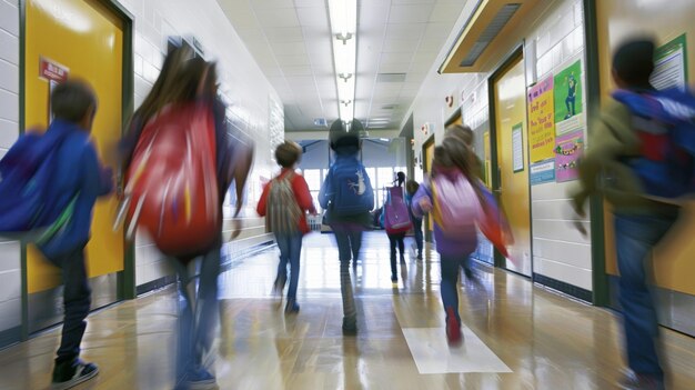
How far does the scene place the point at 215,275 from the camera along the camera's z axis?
154cm

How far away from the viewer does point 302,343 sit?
2.37m

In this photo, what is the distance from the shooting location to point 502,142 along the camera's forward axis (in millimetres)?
5172

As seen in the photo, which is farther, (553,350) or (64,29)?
(64,29)

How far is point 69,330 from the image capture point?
183 cm

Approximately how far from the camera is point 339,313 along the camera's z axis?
3107 millimetres

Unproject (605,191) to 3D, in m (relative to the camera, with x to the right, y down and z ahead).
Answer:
(0.94, -0.01, 1.58)

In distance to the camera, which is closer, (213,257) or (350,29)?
(213,257)

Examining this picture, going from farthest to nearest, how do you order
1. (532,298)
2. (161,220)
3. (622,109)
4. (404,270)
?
(404,270), (532,298), (622,109), (161,220)

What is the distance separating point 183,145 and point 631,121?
4.85 ft

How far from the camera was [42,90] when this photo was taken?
2715 millimetres

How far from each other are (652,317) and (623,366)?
1.66 ft

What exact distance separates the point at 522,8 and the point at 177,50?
3.67 meters

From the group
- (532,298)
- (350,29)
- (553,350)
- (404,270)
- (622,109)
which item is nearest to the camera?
(622,109)

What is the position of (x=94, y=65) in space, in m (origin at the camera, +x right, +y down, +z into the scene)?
(-1.92, -0.99, 3.30)

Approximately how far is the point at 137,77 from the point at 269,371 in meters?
3.07

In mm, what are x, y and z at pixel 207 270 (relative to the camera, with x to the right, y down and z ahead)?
(-490, 263, 1512)

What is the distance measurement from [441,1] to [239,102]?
3495mm

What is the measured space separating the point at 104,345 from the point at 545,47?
4.10m

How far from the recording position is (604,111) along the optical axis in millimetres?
1552

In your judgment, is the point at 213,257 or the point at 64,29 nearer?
the point at 213,257

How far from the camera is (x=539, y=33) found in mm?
4062

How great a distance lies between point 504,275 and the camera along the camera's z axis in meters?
4.84
